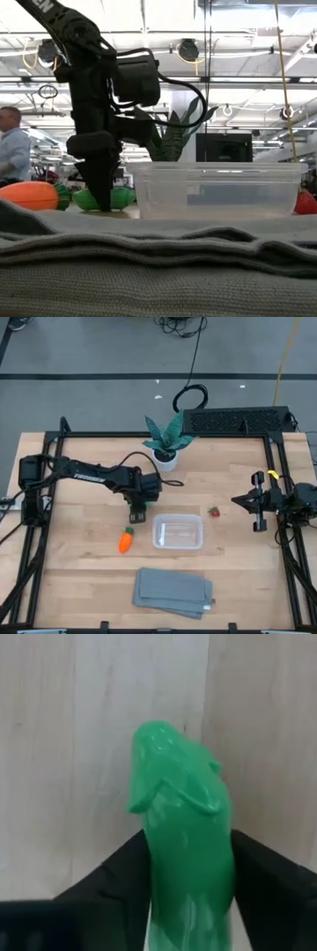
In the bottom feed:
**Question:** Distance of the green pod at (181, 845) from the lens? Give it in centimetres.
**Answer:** 8.3 cm

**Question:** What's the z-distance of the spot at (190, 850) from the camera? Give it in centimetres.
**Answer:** 8.3 cm

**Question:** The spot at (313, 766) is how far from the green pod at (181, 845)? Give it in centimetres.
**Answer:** 6.1 cm

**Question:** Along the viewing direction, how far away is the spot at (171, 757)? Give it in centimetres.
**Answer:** 8.6 cm

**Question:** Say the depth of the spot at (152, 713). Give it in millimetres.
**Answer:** 103 mm

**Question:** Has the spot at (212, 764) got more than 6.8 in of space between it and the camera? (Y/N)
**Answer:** N

